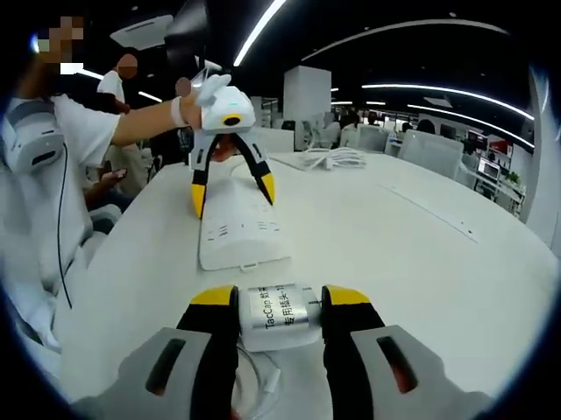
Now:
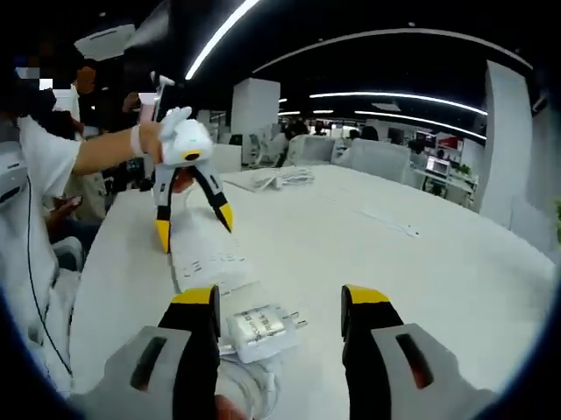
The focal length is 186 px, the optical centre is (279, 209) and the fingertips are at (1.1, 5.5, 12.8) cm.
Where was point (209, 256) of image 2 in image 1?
[240, 222]
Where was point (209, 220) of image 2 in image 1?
[250, 190]
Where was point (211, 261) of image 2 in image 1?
[241, 227]
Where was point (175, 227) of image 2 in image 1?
[211, 193]
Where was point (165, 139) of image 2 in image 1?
[203, 104]
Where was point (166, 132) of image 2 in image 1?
[204, 96]
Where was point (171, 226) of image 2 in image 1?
[206, 191]
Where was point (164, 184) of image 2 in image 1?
[202, 149]
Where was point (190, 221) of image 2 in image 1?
[228, 189]
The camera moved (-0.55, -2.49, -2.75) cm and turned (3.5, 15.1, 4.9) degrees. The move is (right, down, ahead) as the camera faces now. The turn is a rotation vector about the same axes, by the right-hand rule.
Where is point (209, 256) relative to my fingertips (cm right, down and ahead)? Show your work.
In image 1: (240, 222)
Lens distortion: too large to triangulate
Estimated depth: about 19.8 cm
Right of the camera: about -8.0 cm
Down from the camera: about 5.4 cm
From the fingertips = (right, down, depth) - fingertips = (-8.0, 5.4, 19.8) - (1.1, 5.5, 12.8) = (-9.1, -0.1, 7.0) cm
Would the fingertips close on that exact spot? no
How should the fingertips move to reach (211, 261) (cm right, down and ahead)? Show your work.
In image 1: (241, 227)
Lens distortion: too large to triangulate
Estimated depth: about 19.1 cm
Right of the camera: about -7.5 cm
Down from the camera: about 5.8 cm
From the fingertips = (right, down, depth) - fingertips = (-7.5, 5.8, 19.1) - (1.1, 5.5, 12.8) = (-8.6, 0.3, 6.3) cm
Would the fingertips close on that exact spot? no
